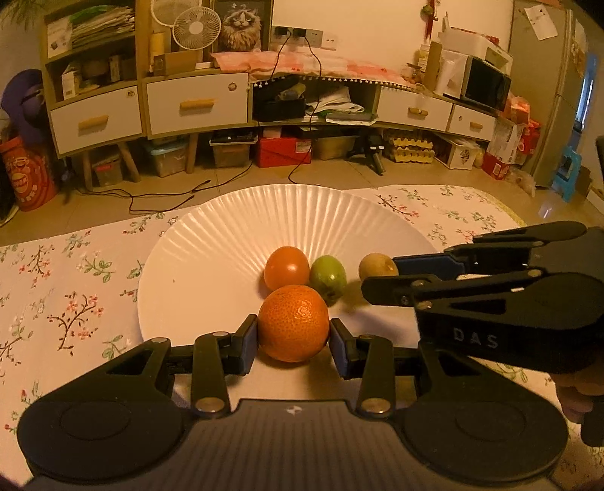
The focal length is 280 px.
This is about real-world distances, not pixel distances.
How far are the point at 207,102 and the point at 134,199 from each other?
0.432 m

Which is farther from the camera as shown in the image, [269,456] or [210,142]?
[210,142]

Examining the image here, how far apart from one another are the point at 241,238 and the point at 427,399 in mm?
185

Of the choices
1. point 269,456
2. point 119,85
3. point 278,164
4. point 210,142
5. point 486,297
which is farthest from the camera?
point 278,164

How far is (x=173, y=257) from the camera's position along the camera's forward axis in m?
0.180

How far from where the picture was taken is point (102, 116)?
0.717 meters

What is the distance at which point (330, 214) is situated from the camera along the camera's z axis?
0.788ft

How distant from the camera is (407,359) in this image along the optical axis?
0.295ft

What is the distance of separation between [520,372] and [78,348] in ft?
1.109

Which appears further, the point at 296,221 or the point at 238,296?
the point at 296,221

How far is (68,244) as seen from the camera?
0.727 ft

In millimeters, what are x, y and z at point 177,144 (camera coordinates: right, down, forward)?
(-440, -430, 938)

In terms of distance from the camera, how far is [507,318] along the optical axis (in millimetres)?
71

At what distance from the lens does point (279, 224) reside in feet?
0.769

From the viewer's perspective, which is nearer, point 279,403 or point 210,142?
point 279,403

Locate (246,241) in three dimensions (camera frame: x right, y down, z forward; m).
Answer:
(-0.037, -0.014, 0.219)

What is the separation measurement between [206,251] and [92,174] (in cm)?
107.1

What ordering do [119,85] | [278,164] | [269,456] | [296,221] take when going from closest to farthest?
[269,456] < [296,221] < [119,85] < [278,164]

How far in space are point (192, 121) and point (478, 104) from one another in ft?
4.758

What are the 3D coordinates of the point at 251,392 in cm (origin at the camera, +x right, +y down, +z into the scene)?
(-2.1, 6.5, 12.5)

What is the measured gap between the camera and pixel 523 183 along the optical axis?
1360 millimetres

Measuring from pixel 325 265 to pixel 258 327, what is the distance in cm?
7.5

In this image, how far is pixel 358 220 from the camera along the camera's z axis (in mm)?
235
